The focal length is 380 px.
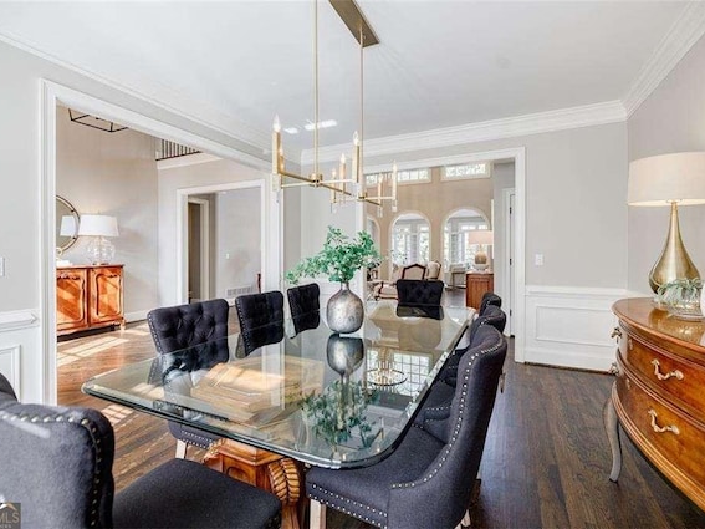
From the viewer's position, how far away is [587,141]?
3.78m

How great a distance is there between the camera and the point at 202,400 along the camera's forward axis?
141 centimetres

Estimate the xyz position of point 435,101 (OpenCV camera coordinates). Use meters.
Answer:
(0.76, -1.50, 3.52)

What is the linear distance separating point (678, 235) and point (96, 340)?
5.81 meters

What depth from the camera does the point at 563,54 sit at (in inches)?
108

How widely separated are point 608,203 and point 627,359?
2.75 m

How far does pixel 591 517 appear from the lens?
69.4 inches

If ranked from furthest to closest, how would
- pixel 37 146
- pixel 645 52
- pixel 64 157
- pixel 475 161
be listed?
pixel 64 157
pixel 475 161
pixel 645 52
pixel 37 146

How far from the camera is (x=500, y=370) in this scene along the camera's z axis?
1.18 meters

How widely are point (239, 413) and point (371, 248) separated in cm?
135

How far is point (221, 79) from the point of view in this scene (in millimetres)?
3036

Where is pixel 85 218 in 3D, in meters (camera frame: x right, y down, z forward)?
(-3.57, -0.62, 4.94)

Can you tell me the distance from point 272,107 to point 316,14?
1690mm

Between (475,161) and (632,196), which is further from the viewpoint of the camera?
(475,161)

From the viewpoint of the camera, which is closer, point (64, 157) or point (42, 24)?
point (42, 24)

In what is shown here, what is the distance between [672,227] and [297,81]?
2689 mm

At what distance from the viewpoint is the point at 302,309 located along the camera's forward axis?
331 cm

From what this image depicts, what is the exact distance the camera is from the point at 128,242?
19.2ft

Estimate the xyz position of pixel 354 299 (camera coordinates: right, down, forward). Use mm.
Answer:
(13, 218, 2387)

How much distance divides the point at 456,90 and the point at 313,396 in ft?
9.52

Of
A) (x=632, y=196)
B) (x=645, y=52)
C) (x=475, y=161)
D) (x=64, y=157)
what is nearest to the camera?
(x=632, y=196)

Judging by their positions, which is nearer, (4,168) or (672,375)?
(672,375)

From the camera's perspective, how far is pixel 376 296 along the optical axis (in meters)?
7.72
